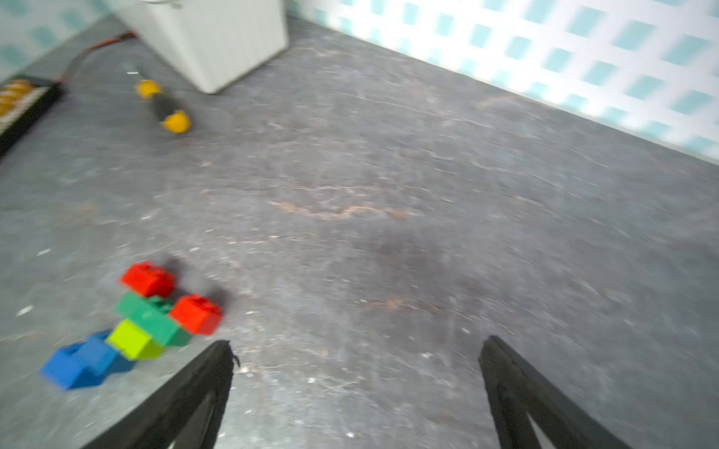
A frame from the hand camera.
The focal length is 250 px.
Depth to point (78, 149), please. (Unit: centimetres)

34.3 cm

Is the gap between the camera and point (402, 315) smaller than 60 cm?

Yes

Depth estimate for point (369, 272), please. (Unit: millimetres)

282 mm

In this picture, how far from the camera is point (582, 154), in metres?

0.361 m

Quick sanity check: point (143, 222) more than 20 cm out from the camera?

Yes

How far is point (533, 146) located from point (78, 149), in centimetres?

63.7 cm

